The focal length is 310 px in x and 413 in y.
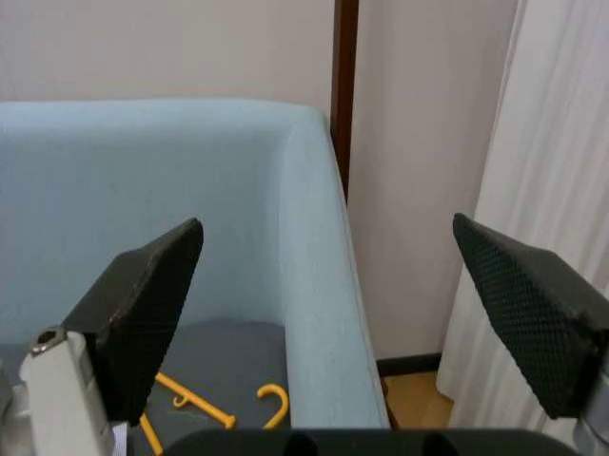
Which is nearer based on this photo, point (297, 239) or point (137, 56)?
point (297, 239)

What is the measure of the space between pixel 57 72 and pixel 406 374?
1.059 metres

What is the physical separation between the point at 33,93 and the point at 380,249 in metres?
0.855

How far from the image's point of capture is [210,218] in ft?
2.147

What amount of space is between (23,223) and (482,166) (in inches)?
41.49

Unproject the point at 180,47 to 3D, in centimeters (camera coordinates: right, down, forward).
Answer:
(-26.2, -29.4, 66.3)

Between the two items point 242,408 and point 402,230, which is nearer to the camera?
point 242,408

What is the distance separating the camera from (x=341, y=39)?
58.9 cm

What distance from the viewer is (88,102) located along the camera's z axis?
657 mm

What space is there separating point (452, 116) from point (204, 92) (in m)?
0.597

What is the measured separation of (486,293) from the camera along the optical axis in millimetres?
102

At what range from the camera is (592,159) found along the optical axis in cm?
57.2

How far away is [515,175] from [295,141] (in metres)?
0.495

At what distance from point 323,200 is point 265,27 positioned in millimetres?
372

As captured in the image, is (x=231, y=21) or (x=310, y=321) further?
(x=231, y=21)

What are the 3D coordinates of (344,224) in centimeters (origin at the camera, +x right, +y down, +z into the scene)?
(6.2, -0.5, 44.8)

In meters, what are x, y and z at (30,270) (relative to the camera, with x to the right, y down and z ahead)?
(-0.563, 0.064, 0.633)

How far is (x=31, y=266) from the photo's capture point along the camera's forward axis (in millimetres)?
632

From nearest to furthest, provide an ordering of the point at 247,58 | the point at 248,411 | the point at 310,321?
the point at 310,321 < the point at 248,411 < the point at 247,58

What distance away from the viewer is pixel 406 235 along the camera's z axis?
848 mm

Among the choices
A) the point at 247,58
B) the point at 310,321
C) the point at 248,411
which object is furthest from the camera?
the point at 247,58

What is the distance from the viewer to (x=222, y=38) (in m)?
0.666

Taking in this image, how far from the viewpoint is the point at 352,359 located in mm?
306
